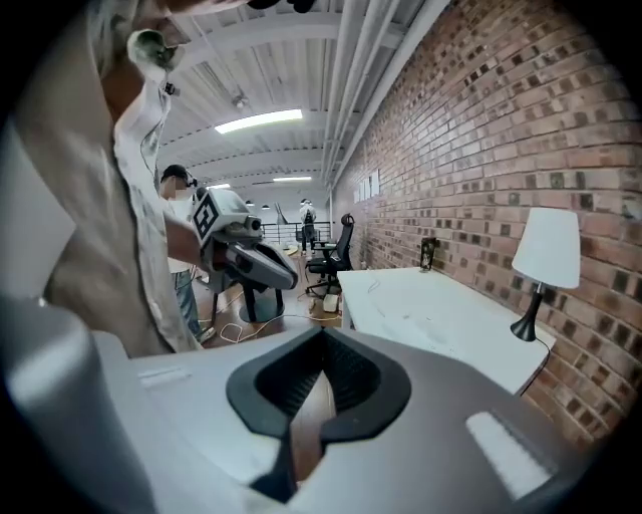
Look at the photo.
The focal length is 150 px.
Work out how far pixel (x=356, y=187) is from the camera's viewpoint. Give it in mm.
Pixel (x=356, y=187) sits about 2437 millimetres away.

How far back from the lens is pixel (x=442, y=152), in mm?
Roughly 599 millimetres from the viewpoint.

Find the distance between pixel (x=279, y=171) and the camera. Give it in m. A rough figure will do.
Depth: 4.51 metres.

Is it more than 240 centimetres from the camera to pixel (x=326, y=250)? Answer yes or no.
No.

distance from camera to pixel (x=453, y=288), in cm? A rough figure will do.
It's roughly 54 centimetres from the lens.

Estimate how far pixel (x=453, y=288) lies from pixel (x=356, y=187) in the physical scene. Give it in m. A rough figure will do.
Straight line: 2.30 metres.

